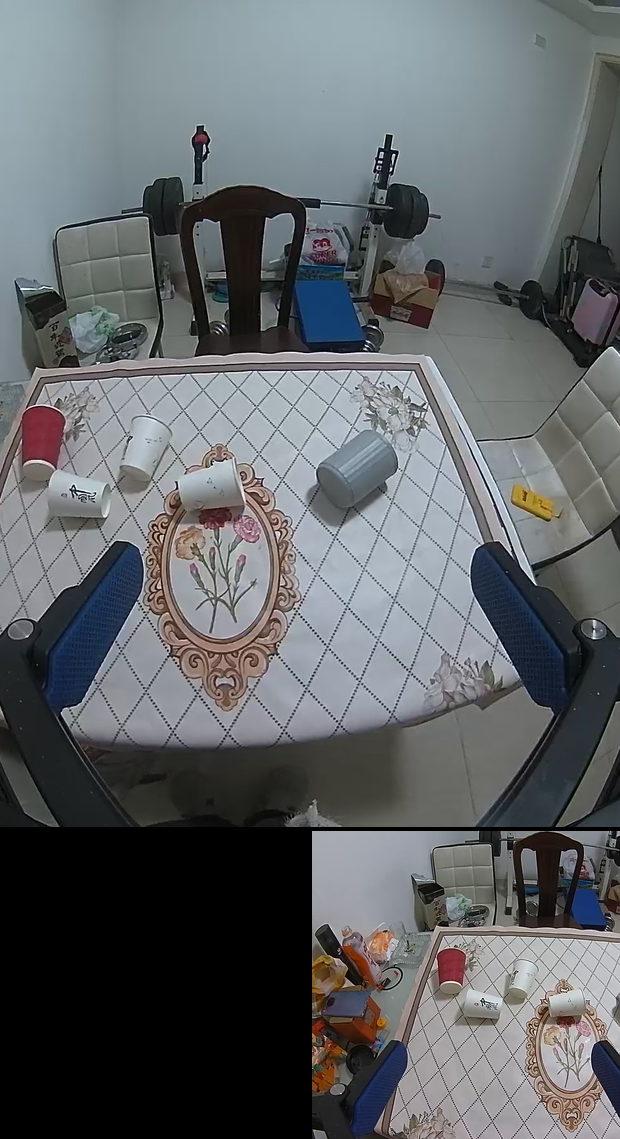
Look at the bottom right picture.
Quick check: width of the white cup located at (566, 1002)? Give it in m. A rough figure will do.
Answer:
Looks like 0.06 m.
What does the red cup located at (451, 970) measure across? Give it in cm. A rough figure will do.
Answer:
Close to 8 cm.
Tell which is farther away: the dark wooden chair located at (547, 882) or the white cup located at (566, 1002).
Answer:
The farther one is the dark wooden chair.
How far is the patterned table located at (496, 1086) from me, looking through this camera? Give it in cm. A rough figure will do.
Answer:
About 45 cm.
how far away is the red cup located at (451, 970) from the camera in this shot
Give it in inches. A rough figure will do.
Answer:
Close to 23 in.
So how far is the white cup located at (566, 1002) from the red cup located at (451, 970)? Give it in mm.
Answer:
Roughly 309 mm.
